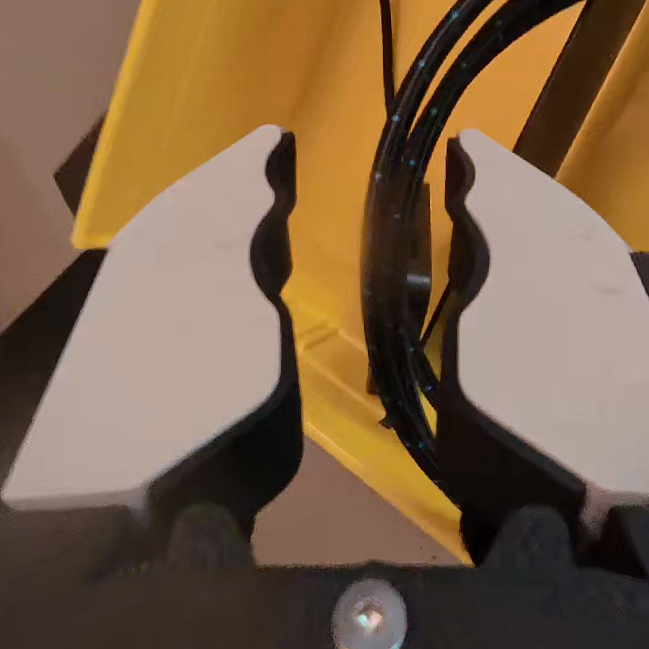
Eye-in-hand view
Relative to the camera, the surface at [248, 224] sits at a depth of 0.10 meters.
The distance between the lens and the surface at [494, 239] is 0.09 meters.
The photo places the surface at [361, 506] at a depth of 0.35 meters.
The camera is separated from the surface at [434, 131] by 0.15 meters.
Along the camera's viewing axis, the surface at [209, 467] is 0.07 meters out.
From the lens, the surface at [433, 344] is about 0.23 meters away.
